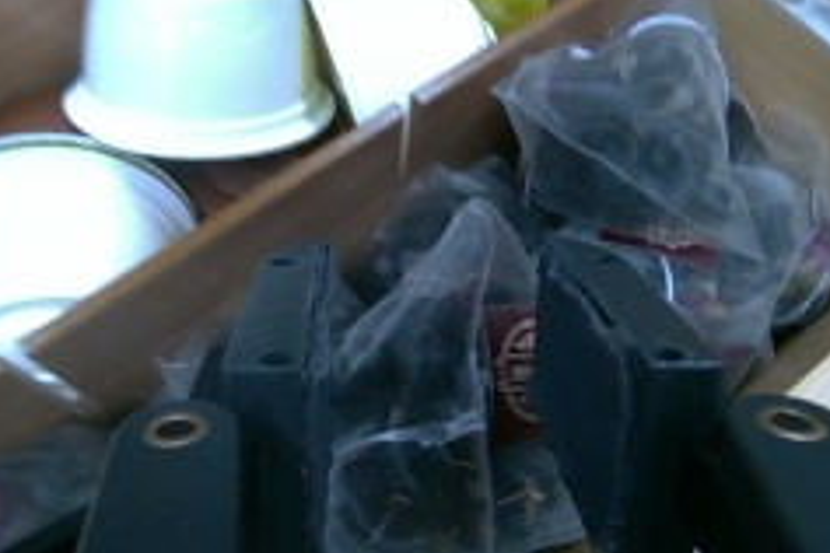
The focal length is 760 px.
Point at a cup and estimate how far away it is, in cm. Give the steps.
Pixel: (197, 89)
Edges: (84, 17), (314, 65)
Apparent span = √((314 - 84)² + (65 - 17)²) = 235 px
True span ≈ 4.2 cm
Depth = focal length × true span / apparent span = 760 × 4.2 / 235 = 13.6 cm
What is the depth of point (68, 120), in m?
0.15
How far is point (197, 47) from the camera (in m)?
0.13
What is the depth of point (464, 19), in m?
0.15
